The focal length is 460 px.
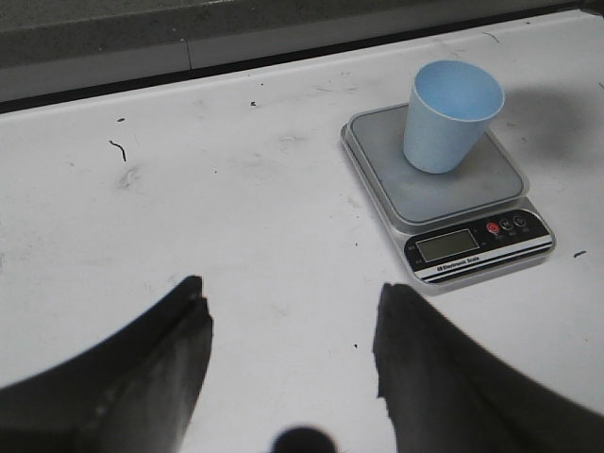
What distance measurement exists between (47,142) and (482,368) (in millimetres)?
511

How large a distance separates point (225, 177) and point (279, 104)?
124 millimetres

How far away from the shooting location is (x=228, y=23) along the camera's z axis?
50.9cm

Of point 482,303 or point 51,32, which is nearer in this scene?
point 482,303

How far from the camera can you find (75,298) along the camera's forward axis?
1.279 feet

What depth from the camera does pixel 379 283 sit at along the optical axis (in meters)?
0.413

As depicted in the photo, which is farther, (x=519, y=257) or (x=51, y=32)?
(x=51, y=32)

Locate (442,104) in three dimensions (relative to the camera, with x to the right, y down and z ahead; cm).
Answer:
(13.0, -9.4, 43.2)

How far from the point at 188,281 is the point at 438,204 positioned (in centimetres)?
34.4

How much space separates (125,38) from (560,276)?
48.6 cm

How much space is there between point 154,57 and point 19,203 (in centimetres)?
21.0

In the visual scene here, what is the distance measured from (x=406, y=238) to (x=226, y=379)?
0.636 feet

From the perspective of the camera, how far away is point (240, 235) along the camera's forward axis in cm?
43.4

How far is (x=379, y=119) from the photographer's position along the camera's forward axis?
0.479m

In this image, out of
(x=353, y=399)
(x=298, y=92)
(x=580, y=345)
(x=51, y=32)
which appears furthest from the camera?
(x=298, y=92)

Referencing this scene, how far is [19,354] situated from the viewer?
0.361 metres

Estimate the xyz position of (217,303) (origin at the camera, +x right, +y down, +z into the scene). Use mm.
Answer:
(-72, 83, 395)

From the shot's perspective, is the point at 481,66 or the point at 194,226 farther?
the point at 481,66

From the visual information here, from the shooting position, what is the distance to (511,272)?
1.398ft

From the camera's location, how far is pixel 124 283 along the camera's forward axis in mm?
400

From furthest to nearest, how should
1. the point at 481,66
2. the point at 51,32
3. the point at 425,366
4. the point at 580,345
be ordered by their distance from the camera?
the point at 481,66 → the point at 51,32 → the point at 580,345 → the point at 425,366

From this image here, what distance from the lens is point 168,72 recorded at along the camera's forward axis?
0.551m

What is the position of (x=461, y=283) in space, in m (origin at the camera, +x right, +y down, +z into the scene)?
(0.141, 0.070, 0.415)
